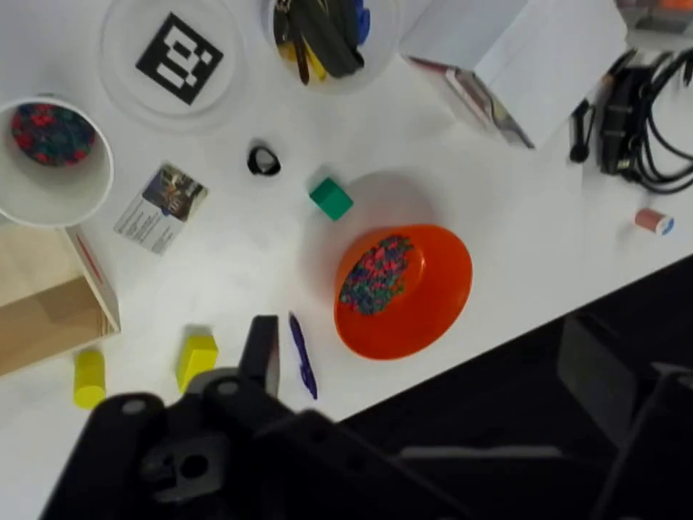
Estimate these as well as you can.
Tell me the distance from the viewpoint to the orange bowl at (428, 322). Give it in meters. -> The depth is 0.657 m.
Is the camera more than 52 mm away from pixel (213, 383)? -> Yes
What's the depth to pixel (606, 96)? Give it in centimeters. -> Roughly 67.1 cm from the viewpoint.
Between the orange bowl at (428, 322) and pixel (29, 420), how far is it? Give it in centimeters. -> Approximately 46.2 cm.
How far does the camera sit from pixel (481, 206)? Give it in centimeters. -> It's about 66.9 cm away.
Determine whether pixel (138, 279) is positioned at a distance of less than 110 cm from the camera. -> Yes
